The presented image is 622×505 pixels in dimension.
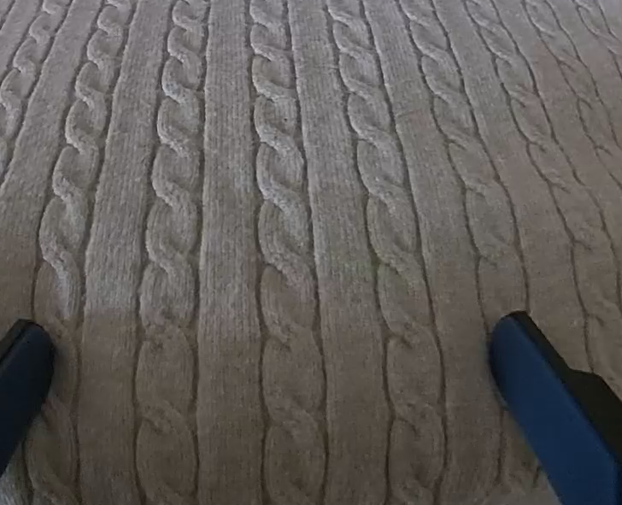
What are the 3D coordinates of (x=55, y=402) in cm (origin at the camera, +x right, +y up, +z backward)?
(-5.7, -3.6, -10.7)

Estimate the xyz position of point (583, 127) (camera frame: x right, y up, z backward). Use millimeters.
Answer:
(93, 39, -158)

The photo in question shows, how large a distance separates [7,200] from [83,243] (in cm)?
2.9

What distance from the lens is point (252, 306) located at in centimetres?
12.3

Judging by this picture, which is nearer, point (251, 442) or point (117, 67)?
point (251, 442)

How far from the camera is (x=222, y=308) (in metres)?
0.12

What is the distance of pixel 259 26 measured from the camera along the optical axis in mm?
173

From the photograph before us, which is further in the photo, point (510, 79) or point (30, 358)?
point (510, 79)

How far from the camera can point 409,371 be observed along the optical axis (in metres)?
0.12

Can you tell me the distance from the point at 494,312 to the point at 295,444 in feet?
0.19

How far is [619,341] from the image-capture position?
122mm

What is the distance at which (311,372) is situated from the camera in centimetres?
11.7

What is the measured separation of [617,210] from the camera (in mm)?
140

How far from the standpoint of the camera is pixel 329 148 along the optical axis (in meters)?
0.15

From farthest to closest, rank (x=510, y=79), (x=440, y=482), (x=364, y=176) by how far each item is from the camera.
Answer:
(x=510, y=79) → (x=364, y=176) → (x=440, y=482)

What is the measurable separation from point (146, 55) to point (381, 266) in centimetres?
10.6

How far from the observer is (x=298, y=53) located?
167 millimetres

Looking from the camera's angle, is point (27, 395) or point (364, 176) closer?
point (27, 395)

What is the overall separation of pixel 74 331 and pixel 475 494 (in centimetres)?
10.2

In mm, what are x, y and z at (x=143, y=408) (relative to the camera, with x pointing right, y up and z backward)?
(-36, -35, -110)

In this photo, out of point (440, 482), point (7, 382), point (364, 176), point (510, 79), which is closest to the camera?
point (7, 382)

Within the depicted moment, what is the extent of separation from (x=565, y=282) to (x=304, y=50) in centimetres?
11.0

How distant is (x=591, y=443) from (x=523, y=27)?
0.16 meters
